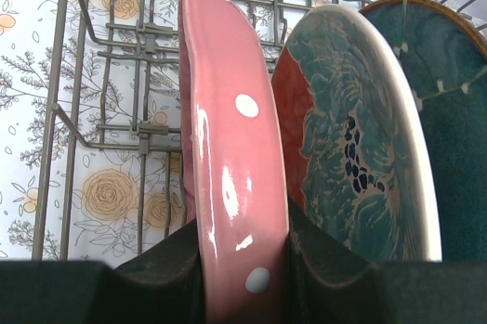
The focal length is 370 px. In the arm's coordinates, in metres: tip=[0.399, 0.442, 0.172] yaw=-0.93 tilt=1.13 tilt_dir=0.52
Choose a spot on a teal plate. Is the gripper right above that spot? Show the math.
Teal plate: at (458, 112)
Spot straight below the gripper: (251, 200)
Offset right in the image: about 0.079 m
Offset up in the image: about 0.035 m
Image right, in the arm's axes = (cos(yaw), sin(yaw)) = (cos(-0.93), sin(-0.93)) = (0.598, -0.802)
Image up, in the arm's axes = (-sin(yaw), cos(yaw)) = (0.802, 0.598)
Move = offset right * image right + offset up * image up = 0.079 * (0.598, -0.802) + 0.035 * (0.802, 0.598) = (0.075, -0.042) m
New position = tip + move = (0.399, 0.442) + (0.075, -0.042) = (0.474, 0.400) m
Length of the move = sqrt(0.075^2 + (-0.042)^2) = 0.086 m
Lined up (within 0.02 m)? 0.086 >= 0.02, so no
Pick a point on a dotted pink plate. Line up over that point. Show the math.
Dotted pink plate: at (237, 168)
Spot straight below the gripper: (251, 200)
Offset right in the image: about -0.018 m
Offset up in the image: about 0.001 m
Image right, in the arm's axes = (cos(yaw), sin(yaw)) = (cos(-0.93), sin(-0.93)) = (0.598, -0.802)
Image up, in the arm's axes = (-sin(yaw), cos(yaw)) = (0.802, 0.598)
Move = offset right * image right + offset up * image up = -0.018 * (0.598, -0.802) + 0.001 * (0.802, 0.598) = (-0.010, 0.015) m
New position = tip + move = (0.399, 0.442) + (-0.010, 0.015) = (0.389, 0.457) m
Length of the move = sqrt((-0.010)^2 + 0.015^2) = 0.018 m
Lined up before the move (within 0.02 m)? 0.018 < 0.02, so yes
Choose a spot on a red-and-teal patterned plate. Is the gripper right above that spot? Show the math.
Red-and-teal patterned plate: at (358, 141)
Spot straight below the gripper: (251, 200)
Offset right in the image: about 0.048 m
Offset up in the image: about 0.028 m
Image right, in the arm's axes = (cos(yaw), sin(yaw)) = (cos(-0.93), sin(-0.93)) = (0.598, -0.802)
Image up, in the arm's axes = (-sin(yaw), cos(yaw)) = (0.802, 0.598)
Move = offset right * image right + offset up * image up = 0.048 * (0.598, -0.802) + 0.028 * (0.802, 0.598) = (0.051, -0.022) m
New position = tip + move = (0.399, 0.442) + (0.051, -0.022) = (0.450, 0.420) m
Length of the move = sqrt(0.051^2 + (-0.022)^2) = 0.056 m
Lined up (within 0.02 m)? 0.056 >= 0.02, so no
